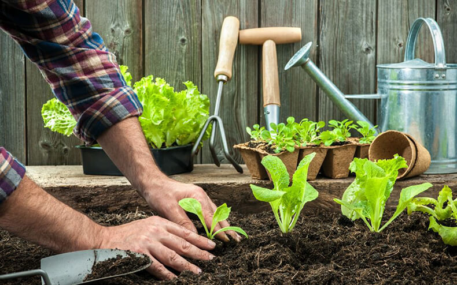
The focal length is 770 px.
Identify whichever of the black plastic pot near [161, 157] and the young plant sprout near [375, 191] lies farther from the camera.
[A] the black plastic pot [B] the young plant sprout
[A]
What's the distance from my viewpoint to the potted lettuce near [155, 122]?
[A] 0.75 m [B] 2.99 m [C] 1.49 m [D] 5.99 m
[C]
How long is the black plastic pot near [161, 157], measured along its longest visible side?
[A] 0.22 m [B] 0.41 m [C] 0.11 m [D] 0.77 m
[A]
